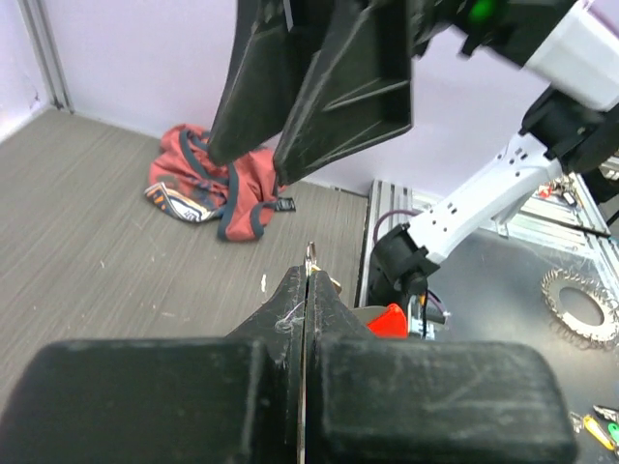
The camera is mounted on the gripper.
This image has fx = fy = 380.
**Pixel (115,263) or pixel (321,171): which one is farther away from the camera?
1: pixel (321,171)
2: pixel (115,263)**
1

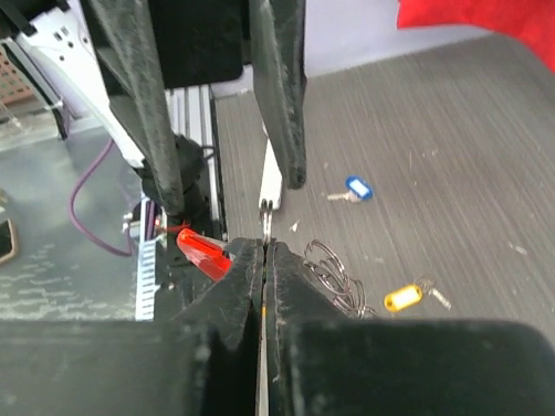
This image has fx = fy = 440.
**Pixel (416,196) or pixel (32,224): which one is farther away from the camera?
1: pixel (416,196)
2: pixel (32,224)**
2

